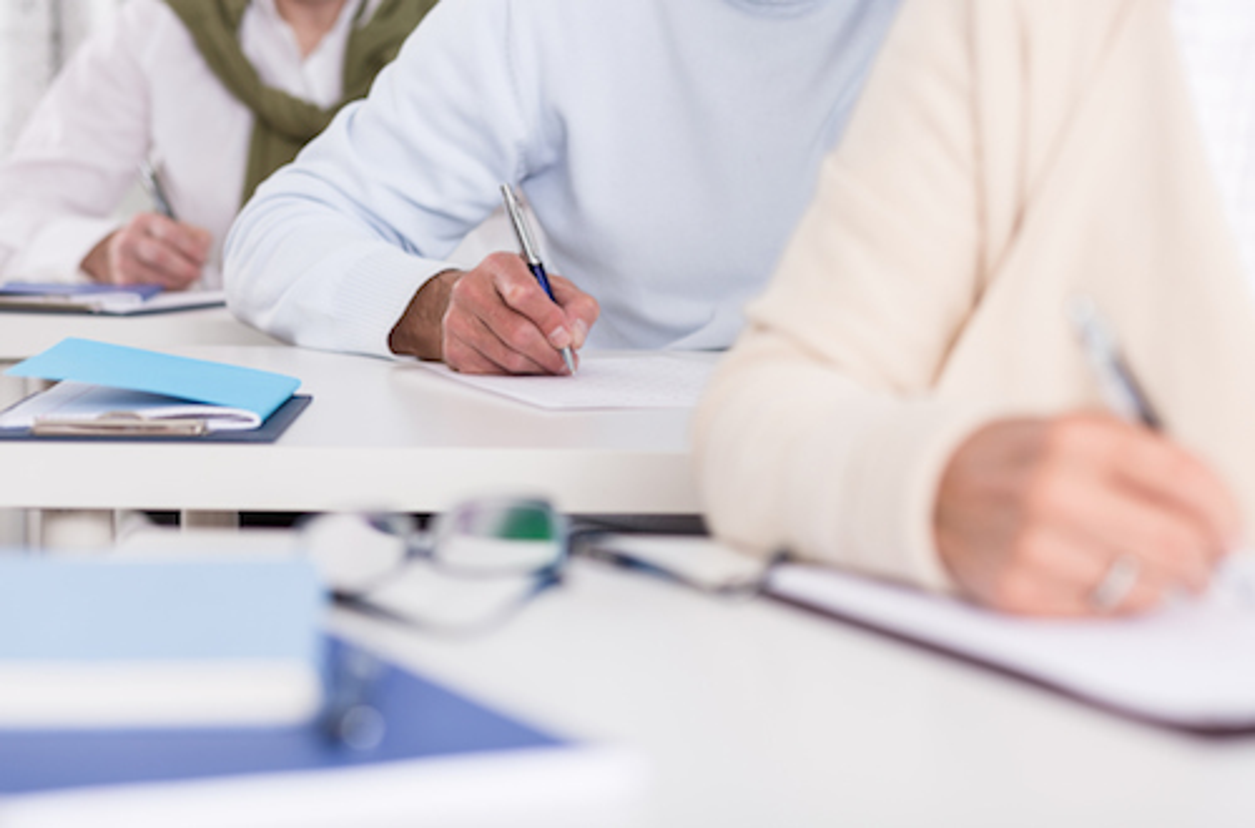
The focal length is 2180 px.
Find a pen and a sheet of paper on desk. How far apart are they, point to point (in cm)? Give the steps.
Pen: pixel (530, 254), depth ≈ 152.8 cm
Sheet of paper on desk: pixel (603, 382), depth ≈ 146.2 cm
Gap across the image ≈ 10.4 cm
Depth gap = 152.8 - 146.2 = 6.6 cm
Straight-line distance = √(gap across the image² + depth gap²) = √(10.4² + 6.6²) = 12.3 cm
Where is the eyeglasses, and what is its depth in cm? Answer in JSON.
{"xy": [445, 550], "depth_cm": 91.6}
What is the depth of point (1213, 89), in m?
1.14
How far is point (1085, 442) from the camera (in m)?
0.80
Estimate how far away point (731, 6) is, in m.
1.77
